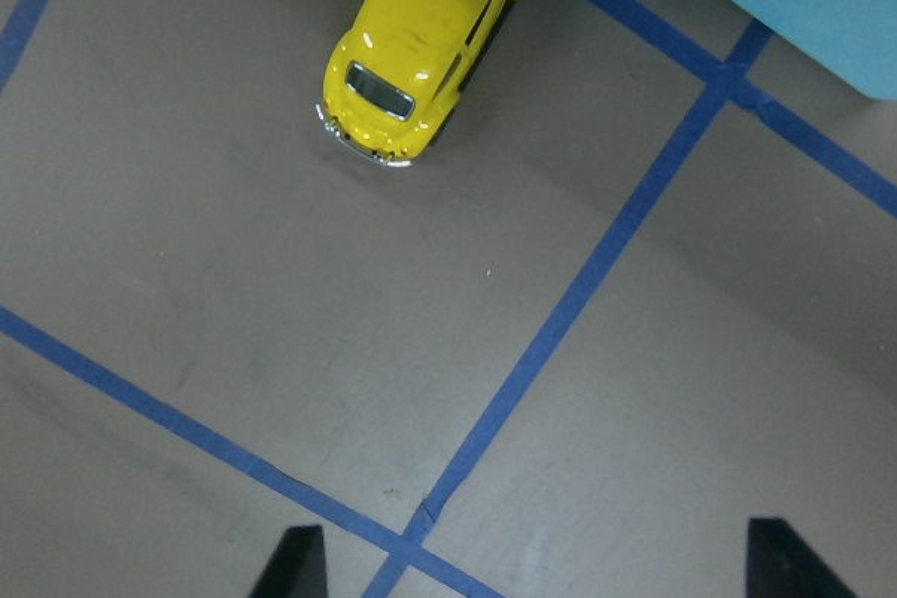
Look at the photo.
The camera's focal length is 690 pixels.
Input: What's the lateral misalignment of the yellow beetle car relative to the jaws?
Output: left: 2.6 centimetres
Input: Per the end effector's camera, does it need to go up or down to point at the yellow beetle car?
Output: up
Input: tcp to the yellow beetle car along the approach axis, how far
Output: 8.3 centimetres
